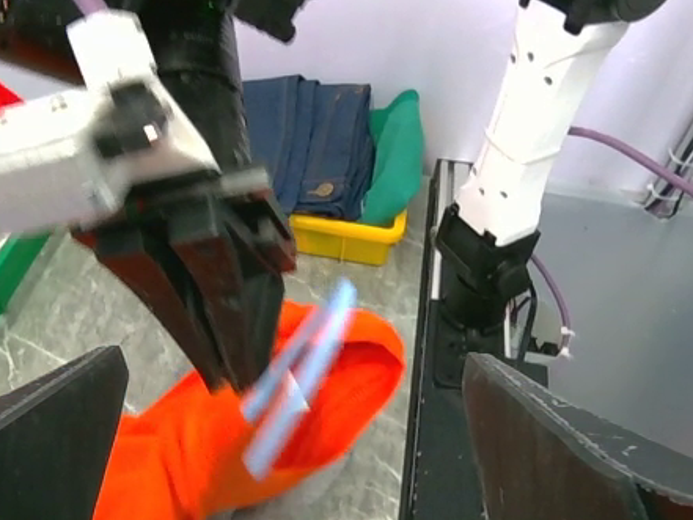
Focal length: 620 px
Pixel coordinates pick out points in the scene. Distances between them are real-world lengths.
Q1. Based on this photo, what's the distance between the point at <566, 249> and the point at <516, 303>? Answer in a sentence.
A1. Measured in 3D, the distance from the point at <566, 249> to the point at <516, 303> is 14.9 centimeters.

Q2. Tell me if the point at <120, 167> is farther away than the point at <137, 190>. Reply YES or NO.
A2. NO

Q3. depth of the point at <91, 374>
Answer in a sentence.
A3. The distance between the lens and the point at <91, 374> is 12.5 centimeters.

